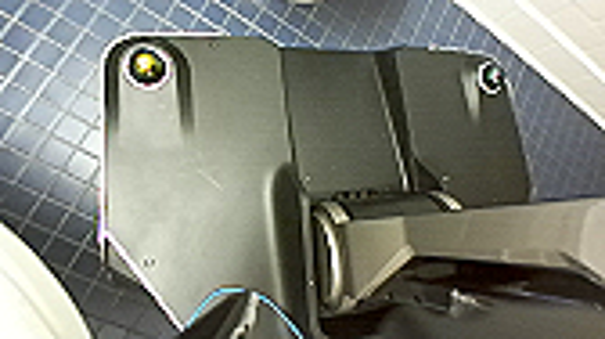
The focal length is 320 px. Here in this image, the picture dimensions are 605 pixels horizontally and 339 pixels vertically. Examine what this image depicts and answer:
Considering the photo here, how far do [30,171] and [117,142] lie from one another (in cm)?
36.9

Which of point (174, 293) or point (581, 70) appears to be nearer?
point (174, 293)

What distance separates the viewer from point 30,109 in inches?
23.87

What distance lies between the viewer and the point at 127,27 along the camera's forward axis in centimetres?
66.3

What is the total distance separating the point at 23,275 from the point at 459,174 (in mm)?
543

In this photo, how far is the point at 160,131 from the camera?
393mm

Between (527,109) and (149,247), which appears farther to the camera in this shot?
(527,109)

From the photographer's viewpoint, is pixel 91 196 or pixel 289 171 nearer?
pixel 289 171

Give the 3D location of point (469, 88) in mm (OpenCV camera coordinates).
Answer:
(291, -153, 543)

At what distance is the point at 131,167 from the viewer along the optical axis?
377mm

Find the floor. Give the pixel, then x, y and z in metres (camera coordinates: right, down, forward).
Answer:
(55, 55), at (-0.473, -0.240, 0.623)

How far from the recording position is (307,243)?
373 mm

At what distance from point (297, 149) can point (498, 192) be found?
34.4cm

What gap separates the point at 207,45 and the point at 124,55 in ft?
0.335

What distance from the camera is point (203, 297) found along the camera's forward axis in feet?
1.203

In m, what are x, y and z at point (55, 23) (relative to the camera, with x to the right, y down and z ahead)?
(-0.474, -0.304, 0.625)

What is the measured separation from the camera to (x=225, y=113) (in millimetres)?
420

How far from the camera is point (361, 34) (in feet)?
2.704
